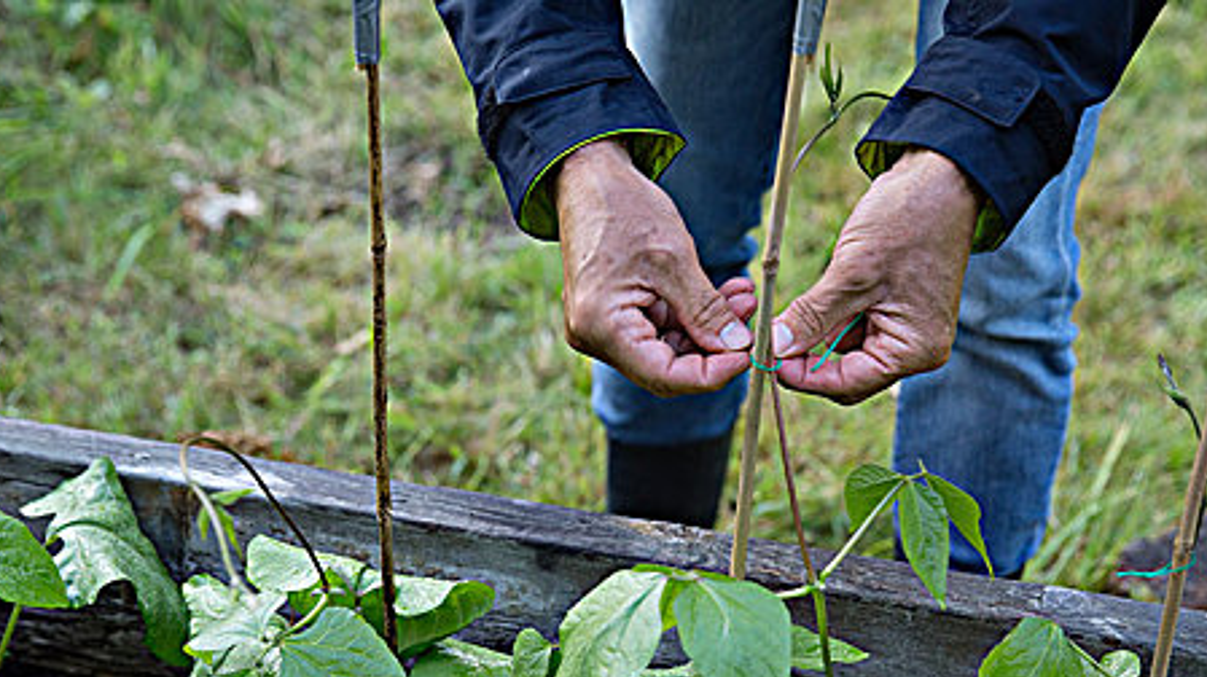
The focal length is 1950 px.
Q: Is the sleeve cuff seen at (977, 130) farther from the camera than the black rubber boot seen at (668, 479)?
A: No
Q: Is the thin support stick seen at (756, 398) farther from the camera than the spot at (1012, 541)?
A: No
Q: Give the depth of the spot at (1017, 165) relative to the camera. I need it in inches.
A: About 53.2 in
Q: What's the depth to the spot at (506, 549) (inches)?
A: About 62.5 in
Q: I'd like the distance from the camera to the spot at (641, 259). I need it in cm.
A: About 135.8 cm
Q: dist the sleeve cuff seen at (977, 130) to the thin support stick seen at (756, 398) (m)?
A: About 0.253 m
